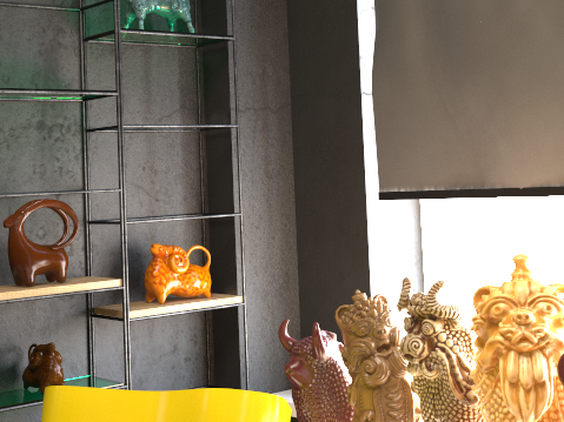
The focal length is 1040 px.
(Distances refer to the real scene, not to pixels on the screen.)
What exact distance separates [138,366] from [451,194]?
1.37 meters

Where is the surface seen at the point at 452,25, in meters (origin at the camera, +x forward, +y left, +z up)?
(3.48, -0.58, 0.63)

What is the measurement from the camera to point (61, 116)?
3.86 meters

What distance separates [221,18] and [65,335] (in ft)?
4.36

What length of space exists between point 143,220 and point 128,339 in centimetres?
41

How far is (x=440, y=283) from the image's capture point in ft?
9.02

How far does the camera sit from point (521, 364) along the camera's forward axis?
2.46 metres

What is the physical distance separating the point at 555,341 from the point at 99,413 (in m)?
1.16

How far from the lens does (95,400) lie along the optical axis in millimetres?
2775

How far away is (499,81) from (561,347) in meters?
1.12

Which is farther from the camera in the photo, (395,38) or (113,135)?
(113,135)

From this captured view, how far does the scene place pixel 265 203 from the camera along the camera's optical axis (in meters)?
4.18

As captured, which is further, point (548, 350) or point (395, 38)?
point (395, 38)

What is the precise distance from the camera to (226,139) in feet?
13.5

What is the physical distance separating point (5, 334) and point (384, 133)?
4.90 feet

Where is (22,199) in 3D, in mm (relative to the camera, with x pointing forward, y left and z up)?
(3776, 903, 47)

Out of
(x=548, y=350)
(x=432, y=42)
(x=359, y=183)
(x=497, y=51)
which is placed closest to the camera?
(x=548, y=350)

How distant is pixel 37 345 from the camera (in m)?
3.73

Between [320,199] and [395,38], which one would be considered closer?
[395,38]

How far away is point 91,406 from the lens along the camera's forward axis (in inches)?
109

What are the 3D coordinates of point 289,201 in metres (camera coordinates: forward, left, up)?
(4.25, -0.03, 0.04)

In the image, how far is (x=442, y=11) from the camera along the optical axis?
11.6 feet

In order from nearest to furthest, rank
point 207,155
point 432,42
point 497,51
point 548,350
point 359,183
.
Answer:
point 548,350
point 497,51
point 432,42
point 359,183
point 207,155
